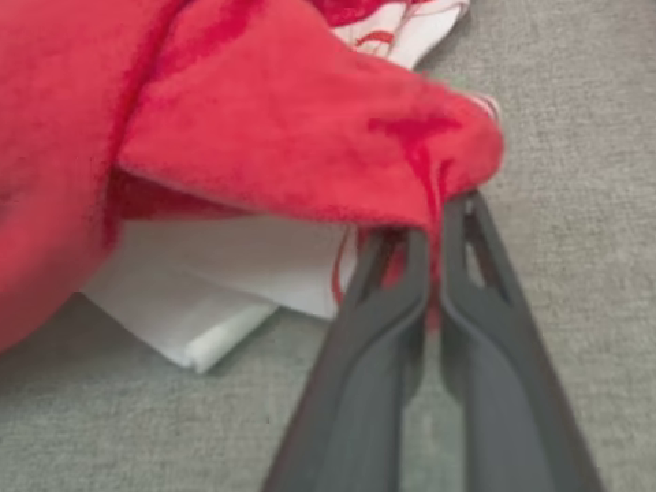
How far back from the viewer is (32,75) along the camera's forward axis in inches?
4.39

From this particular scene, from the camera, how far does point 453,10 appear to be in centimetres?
18.7

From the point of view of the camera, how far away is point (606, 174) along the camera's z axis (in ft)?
0.518

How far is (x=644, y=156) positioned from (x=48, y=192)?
0.132 m

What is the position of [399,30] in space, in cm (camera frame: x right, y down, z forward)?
(2.0, -6.3, 18.9)

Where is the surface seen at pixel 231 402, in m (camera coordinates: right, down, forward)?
(-0.020, 0.033, 0.156)

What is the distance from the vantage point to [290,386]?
154 mm

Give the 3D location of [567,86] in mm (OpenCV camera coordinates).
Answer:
(66, -44, 175)

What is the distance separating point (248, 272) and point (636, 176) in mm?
96

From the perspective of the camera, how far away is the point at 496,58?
0.610ft

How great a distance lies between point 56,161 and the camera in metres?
0.112

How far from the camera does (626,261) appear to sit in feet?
0.480

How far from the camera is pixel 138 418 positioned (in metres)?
0.161

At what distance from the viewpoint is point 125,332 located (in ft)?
0.563
